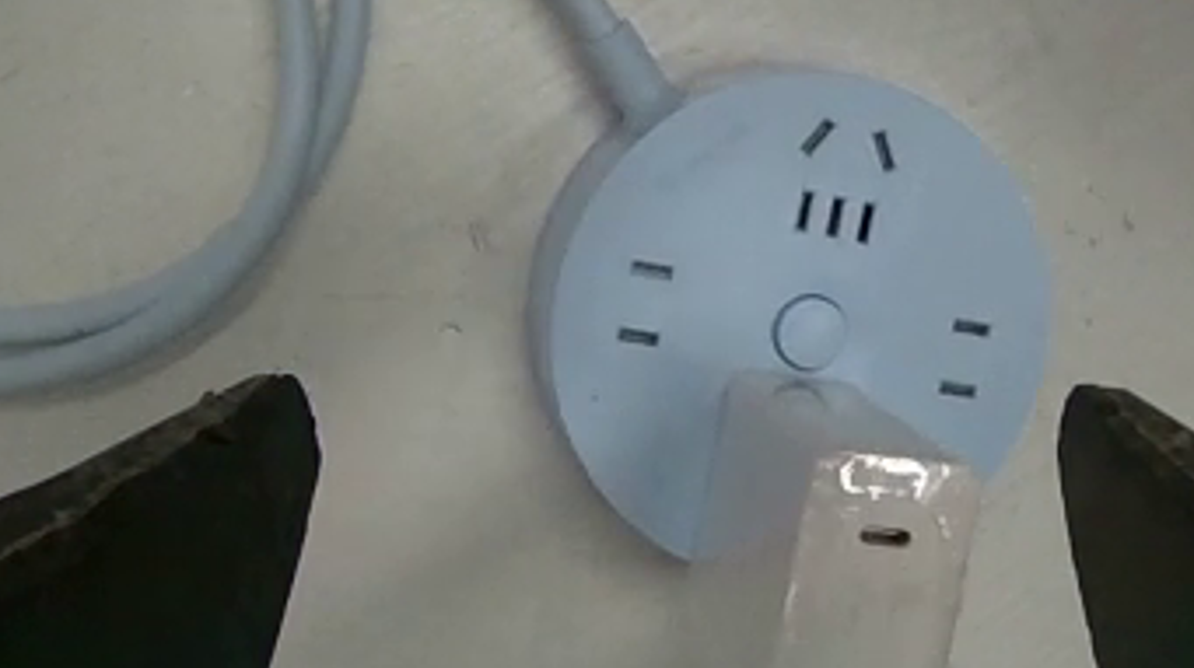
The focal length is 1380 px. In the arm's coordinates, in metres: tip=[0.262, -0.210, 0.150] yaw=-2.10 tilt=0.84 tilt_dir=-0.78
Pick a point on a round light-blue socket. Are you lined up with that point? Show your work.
Round light-blue socket: pixel (796, 246)
Spot straight below the gripper: (549, 306)
Offset right in the picture ≈ 0.046 m
Offset up in the picture ≈ 0.011 m
Picture right, in the arm's axes = (cos(yaw), sin(yaw)) = (cos(-2.10), sin(-2.10)) = (-0.505, -0.863)
Picture up, in the arm's axes = (-sin(yaw), cos(yaw)) = (0.863, -0.505)
Move = offset right × picture right + offset up × picture up = 0.046 × (-0.505, -0.863) + 0.011 × (0.863, -0.505) = (-0.014, -0.045) m
New position = tip + move = (0.262, -0.210) + (-0.014, -0.045) = (0.248, -0.255) m
Distance to move = √((-0.014)² + (-0.045)²) = 0.047 m
Lined up (within 0.02 m)? 0.047 ≥ 0.02, so no
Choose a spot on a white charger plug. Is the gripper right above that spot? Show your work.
White charger plug: pixel (842, 589)
Spot straight below the gripper: (549, 306)
Offset right in the picture ≈ 0.037 m
Offset up in the picture ≈ -0.039 m
Picture right, in the arm's axes = (cos(yaw), sin(yaw)) = (cos(-2.10), sin(-2.10)) = (-0.505, -0.863)
Picture up, in the arm's axes = (-sin(yaw), cos(yaw)) = (0.863, -0.505)
Move = offset right × picture right + offset up × picture up = 0.037 × (-0.505, -0.863) + (-0.039) × (0.863, -0.505) = (-0.052, -0.012) m
New position = tip + move = (0.262, -0.210) + (-0.052, -0.012) = (0.210, -0.222) m
Distance to move = √((-0.052)² + (-0.012)²) = 0.053 m
Lined up (within 0.02 m)? 0.053 ≥ 0.02, so no
